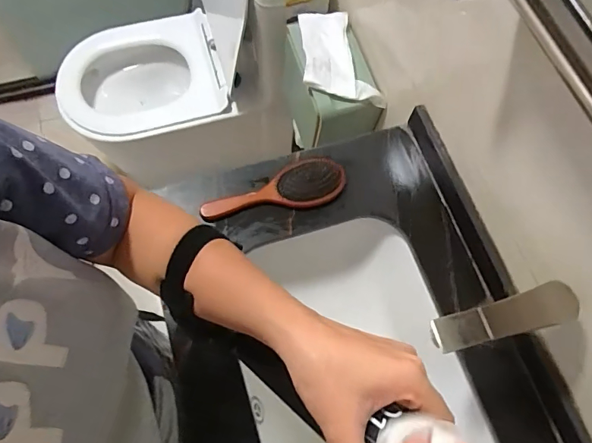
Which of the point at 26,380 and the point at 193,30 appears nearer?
the point at 26,380

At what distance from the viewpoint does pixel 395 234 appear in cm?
70.4

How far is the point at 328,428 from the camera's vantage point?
27.6 cm

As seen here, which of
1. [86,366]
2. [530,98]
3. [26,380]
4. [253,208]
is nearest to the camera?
[26,380]

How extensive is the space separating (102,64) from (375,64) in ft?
2.549

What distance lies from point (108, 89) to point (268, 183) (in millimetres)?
876

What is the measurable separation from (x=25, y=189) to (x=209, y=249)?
0.133 m

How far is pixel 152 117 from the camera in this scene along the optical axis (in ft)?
4.102

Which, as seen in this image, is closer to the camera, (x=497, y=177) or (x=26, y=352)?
(x=26, y=352)

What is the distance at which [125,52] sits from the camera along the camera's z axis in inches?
50.63

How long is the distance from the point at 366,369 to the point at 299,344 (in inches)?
1.83

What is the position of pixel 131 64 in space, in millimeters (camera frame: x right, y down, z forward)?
(-485, -462, 1315)

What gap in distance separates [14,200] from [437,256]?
611 millimetres

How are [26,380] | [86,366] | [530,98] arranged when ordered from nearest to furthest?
[26,380] < [86,366] < [530,98]

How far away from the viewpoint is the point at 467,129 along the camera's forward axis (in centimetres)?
94.2

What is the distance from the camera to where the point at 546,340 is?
575mm

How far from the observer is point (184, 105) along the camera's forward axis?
4.066 feet

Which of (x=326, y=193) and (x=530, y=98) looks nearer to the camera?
(x=530, y=98)

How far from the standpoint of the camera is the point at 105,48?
125.9cm

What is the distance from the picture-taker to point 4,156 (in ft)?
0.882

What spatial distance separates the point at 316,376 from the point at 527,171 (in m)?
0.416

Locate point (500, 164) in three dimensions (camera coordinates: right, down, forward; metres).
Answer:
(0.278, -0.077, 0.605)

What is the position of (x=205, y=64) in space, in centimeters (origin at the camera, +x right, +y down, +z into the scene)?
(-25.8, -44.6, 126.9)
